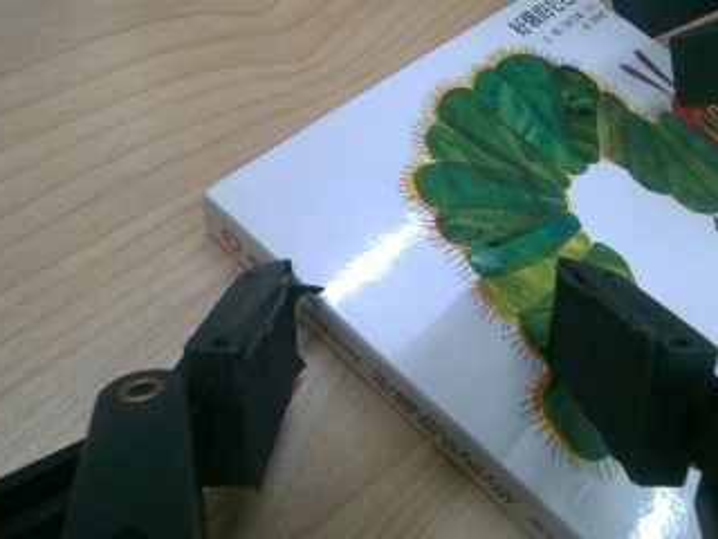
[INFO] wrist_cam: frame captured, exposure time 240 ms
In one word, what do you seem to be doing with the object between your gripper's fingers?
Grasping
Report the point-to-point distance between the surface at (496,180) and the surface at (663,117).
4 inches.
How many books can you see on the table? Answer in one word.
One
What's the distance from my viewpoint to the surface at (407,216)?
4 inches.
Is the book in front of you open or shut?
It is shut
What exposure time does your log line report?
The log reports an exposure time of 240 ms.
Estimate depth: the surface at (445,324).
4 inches.
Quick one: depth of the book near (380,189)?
4 inches.
